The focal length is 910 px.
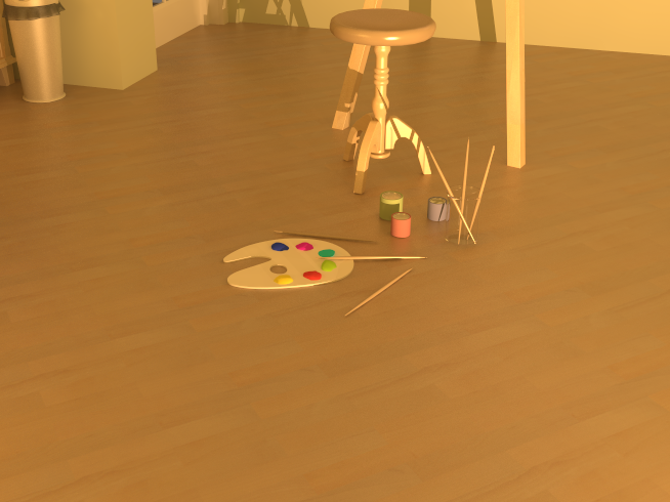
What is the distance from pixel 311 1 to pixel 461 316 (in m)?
3.17

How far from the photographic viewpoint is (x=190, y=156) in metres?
3.34

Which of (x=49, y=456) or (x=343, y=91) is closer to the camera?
(x=49, y=456)

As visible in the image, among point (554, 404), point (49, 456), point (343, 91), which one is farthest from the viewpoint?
point (343, 91)

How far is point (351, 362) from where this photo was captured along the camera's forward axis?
2.16 m

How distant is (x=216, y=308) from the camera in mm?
2373

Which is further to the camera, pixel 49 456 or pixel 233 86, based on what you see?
pixel 233 86

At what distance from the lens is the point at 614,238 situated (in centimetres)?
276

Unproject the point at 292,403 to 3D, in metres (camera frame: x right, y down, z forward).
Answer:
(-0.09, 0.33, 2.02)

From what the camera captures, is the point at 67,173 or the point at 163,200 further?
the point at 67,173

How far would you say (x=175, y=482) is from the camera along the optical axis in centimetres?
179

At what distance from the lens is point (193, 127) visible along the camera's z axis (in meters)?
3.61

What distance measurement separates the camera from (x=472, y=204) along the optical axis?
8.66ft

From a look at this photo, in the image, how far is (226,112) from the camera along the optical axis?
3786 mm

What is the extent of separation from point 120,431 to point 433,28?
1.65 meters

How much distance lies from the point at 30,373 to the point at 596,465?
127 cm

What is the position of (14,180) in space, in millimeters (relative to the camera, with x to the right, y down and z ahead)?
(-1102, -242, 3116)

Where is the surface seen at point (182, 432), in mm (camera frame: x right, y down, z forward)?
(-320, 381, 1927)

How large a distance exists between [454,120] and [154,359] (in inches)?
77.5

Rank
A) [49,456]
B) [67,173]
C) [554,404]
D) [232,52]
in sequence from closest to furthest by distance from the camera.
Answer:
1. [49,456]
2. [554,404]
3. [67,173]
4. [232,52]

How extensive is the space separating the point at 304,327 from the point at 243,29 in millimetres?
3170

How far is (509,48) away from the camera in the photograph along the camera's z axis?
3.18 m

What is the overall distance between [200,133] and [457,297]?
4.99 feet
